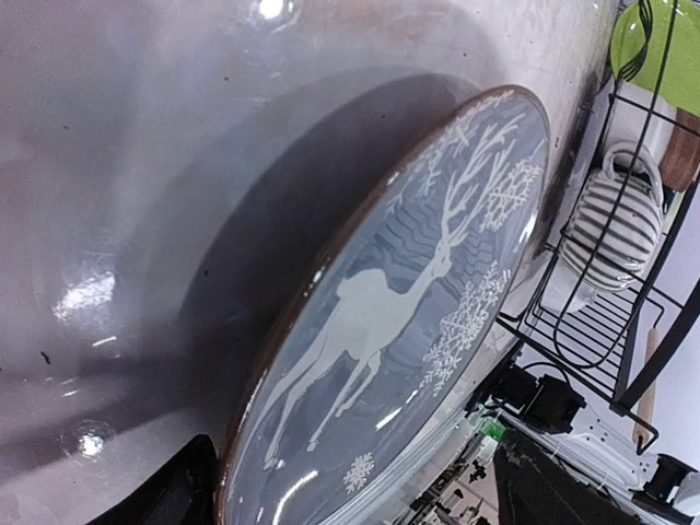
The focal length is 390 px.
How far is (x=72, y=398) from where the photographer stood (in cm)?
6.9

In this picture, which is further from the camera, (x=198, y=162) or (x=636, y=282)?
(x=636, y=282)

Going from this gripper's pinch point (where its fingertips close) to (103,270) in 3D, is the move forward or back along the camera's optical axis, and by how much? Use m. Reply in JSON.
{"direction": "back", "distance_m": 0.030}

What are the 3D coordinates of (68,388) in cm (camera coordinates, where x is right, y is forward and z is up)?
(-6.4, 6.8, -2.8)

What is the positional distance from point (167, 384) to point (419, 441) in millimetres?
373

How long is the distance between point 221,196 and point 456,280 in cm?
12.8

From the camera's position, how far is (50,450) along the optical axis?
0.068m

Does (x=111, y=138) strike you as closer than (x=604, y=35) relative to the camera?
Yes

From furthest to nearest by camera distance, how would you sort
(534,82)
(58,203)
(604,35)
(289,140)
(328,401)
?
1. (604,35)
2. (534,82)
3. (328,401)
4. (289,140)
5. (58,203)

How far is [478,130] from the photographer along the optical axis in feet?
0.352

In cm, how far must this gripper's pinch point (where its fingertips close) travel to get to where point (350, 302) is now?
4.5

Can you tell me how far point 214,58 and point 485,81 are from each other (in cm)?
11.1

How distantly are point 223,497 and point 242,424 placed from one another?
0.070 ft

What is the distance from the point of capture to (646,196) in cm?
23.2

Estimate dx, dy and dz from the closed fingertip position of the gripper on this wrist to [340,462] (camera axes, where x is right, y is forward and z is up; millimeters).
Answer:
(-6, 62, -37)

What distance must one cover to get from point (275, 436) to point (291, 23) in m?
0.108

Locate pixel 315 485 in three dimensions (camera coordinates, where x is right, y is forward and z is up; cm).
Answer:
(-1.5, 14.4, -9.3)

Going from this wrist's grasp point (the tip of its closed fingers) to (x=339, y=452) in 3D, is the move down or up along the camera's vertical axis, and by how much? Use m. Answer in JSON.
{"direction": "down", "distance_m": 0.030}

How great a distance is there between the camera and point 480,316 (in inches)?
8.85

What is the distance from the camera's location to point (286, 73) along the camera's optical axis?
7.4cm

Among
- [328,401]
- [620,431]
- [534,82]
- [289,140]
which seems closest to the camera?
[289,140]

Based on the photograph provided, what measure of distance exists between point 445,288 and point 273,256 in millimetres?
98

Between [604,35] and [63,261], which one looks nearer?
[63,261]

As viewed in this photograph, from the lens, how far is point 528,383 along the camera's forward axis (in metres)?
0.558

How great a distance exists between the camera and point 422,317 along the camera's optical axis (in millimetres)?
171

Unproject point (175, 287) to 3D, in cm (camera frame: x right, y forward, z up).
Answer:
(-3.9, 8.0, -0.5)

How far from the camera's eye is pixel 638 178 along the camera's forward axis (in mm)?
238
